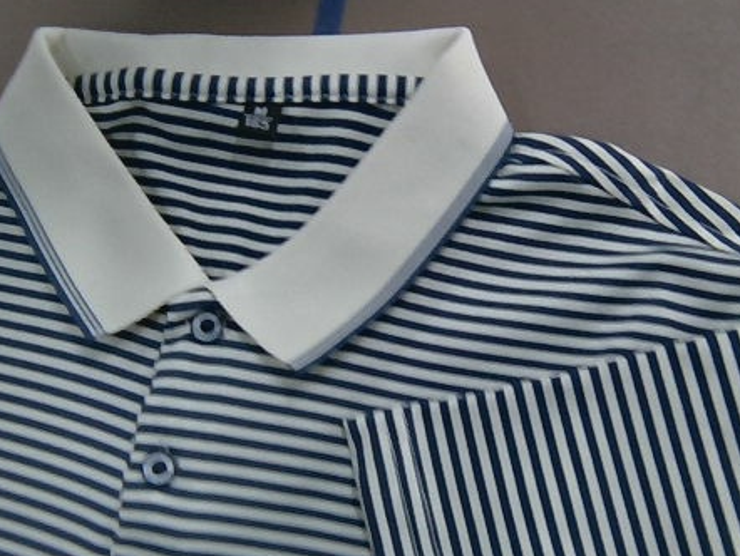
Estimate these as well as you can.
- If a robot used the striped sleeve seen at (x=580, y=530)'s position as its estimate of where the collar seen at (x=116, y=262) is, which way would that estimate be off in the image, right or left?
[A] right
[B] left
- [A] right
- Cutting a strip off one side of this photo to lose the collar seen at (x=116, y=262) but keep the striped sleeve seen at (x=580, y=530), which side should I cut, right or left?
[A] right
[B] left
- [B] left
